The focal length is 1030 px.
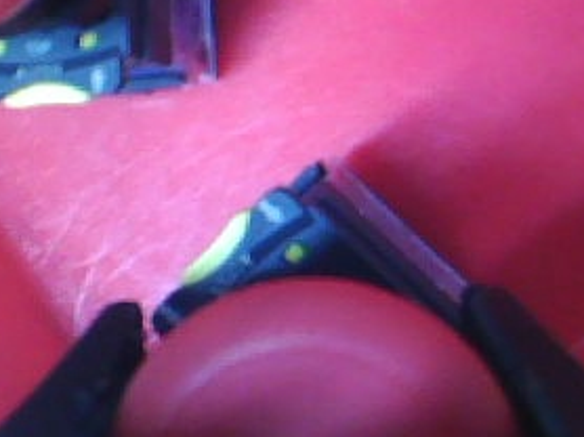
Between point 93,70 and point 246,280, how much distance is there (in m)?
0.047

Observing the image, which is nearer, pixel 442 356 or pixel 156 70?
pixel 442 356

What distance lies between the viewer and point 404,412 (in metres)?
0.086

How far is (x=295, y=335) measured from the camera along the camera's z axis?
0.088m

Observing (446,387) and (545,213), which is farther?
(545,213)

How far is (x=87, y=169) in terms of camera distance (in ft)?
0.602

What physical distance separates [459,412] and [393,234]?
0.118 feet

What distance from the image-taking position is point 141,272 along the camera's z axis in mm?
181

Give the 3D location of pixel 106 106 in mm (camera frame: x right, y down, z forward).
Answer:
(-33, -20, 183)

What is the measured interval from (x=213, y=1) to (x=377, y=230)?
0.075 metres

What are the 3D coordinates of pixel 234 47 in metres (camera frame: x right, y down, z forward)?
(-0.010, -0.030, 0.178)

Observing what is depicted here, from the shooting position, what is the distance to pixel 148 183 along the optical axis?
0.594ft

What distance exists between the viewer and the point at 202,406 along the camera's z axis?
88mm

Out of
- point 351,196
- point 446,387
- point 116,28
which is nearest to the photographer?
point 446,387

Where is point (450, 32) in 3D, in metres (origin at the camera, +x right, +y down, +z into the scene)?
(0.026, -0.031, 0.170)

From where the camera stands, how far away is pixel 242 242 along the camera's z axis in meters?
0.115

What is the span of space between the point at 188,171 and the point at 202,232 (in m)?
0.011

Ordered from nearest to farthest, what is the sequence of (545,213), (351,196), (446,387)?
1. (446,387)
2. (351,196)
3. (545,213)

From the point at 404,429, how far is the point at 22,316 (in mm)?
109

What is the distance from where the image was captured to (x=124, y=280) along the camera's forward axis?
0.182 meters

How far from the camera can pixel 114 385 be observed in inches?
3.80

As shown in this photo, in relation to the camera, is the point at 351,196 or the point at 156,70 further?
the point at 156,70

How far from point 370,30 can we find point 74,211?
61 mm
